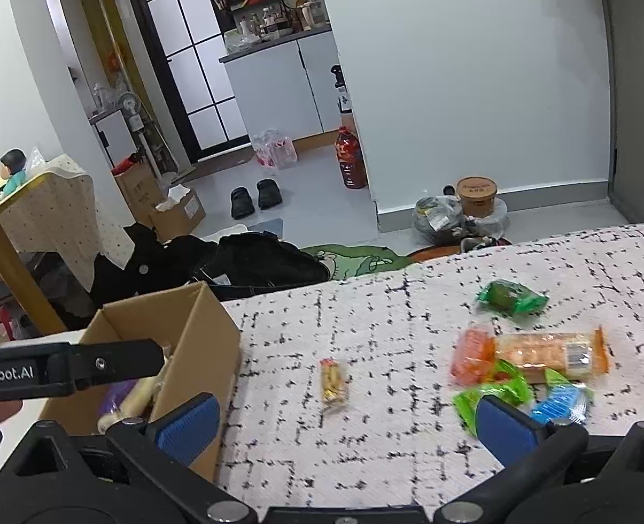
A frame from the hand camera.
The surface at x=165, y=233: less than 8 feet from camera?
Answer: Yes
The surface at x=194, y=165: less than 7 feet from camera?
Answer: No
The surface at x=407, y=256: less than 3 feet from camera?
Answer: No
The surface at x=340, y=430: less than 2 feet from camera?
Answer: Yes
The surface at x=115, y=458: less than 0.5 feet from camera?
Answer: Yes
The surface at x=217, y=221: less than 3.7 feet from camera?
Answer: No
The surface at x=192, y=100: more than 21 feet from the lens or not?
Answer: No
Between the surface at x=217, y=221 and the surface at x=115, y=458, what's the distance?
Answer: ~6.6 feet
